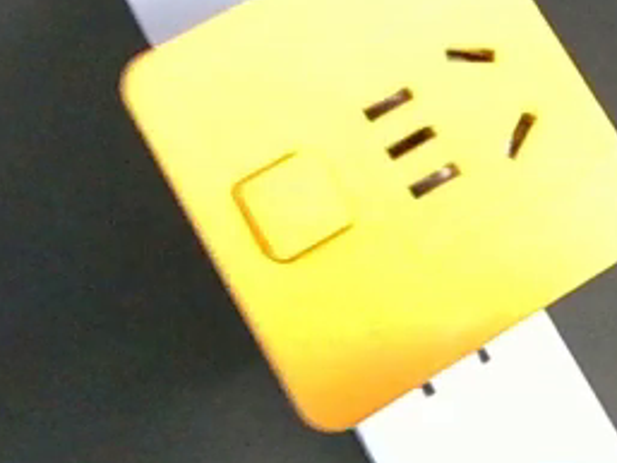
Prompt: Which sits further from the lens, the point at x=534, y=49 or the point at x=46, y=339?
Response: point at x=46, y=339

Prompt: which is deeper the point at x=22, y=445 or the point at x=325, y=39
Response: point at x=22, y=445

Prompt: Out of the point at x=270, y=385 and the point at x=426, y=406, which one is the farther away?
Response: point at x=270, y=385

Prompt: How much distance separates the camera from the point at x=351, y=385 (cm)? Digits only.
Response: 12.8

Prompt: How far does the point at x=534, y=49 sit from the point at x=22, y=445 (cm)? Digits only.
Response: 14.0

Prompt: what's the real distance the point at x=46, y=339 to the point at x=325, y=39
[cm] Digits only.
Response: 11.1

